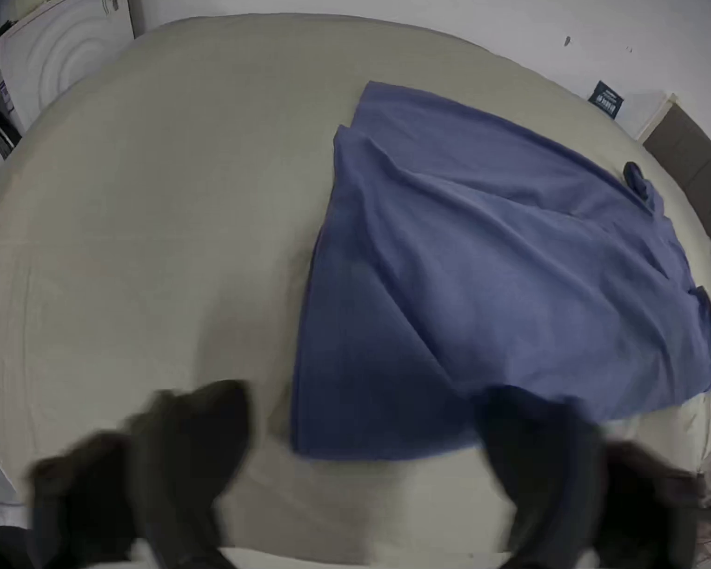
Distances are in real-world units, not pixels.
The distance of the spot at column 294, row 97 from the spot at column 524, row 107 is about 372 mm.
The depth of the spot at column 294, row 97 is 220 mm.
The picture puts the spot at column 532, row 81 at a depth of 454 mm.
The spot at column 234, row 300 sits 130 mm from the camera.
Between the spot at column 179, row 296 and the spot at column 524, row 107, the one that comes first in depth is the spot at column 179, row 296.
